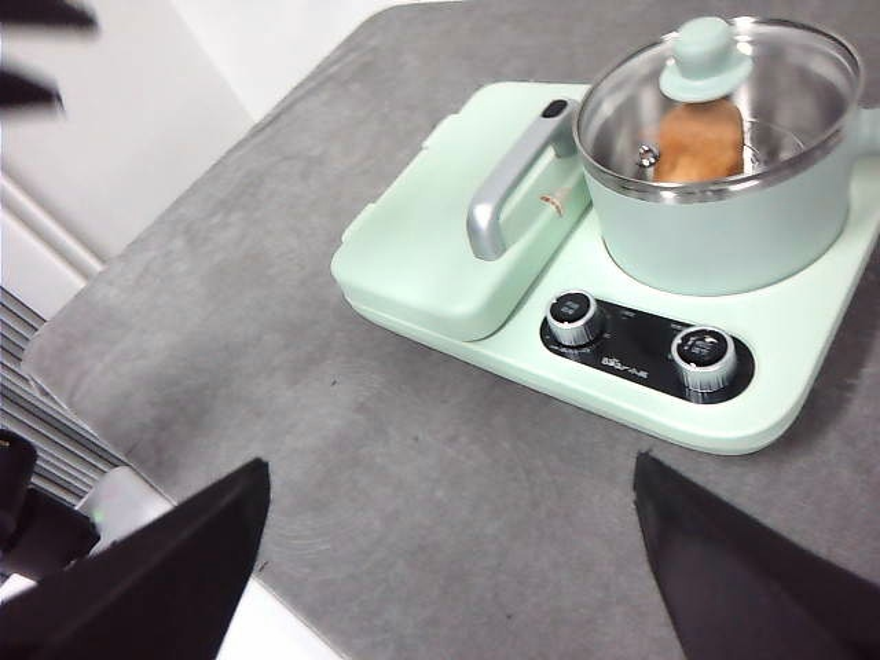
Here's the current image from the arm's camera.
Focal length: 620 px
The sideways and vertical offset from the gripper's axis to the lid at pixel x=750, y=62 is 164 mm right and 84 mm up.
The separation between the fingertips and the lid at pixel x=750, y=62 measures 326 mm.
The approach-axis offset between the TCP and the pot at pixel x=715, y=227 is 236 mm.
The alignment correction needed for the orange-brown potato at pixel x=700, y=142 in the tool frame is 143 mm right and 42 mm up.
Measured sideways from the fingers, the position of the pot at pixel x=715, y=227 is 146 mm right.
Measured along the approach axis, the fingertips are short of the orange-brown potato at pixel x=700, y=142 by 269 mm.
